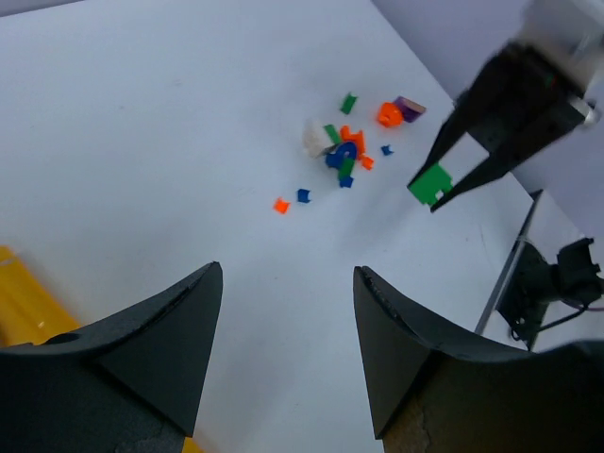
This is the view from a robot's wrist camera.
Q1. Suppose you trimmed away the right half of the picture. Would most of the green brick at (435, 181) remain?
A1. no

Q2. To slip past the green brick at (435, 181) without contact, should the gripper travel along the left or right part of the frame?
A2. left

